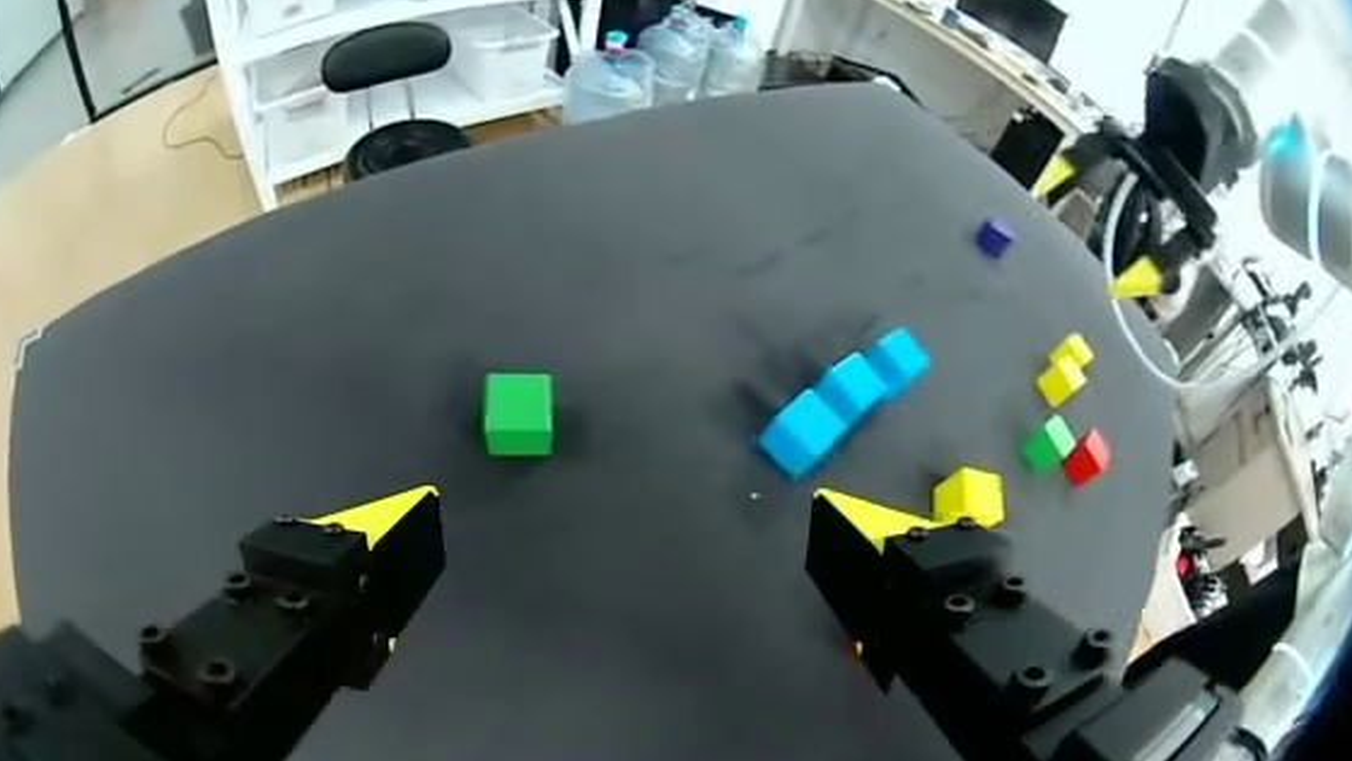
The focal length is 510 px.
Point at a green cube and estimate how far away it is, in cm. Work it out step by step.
Position in the image: (517, 411)
Opposite edges: (481, 415), (554, 415)
Span in the image = 554 - 481 = 73 px
Real span ~ 3.3 cm
Depth = focal length * real span / span in the image = 510 * 3.3 / 73 = 23.1 cm
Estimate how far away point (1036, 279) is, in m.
0.435
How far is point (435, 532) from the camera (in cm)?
10.0
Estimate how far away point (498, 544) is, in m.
0.209
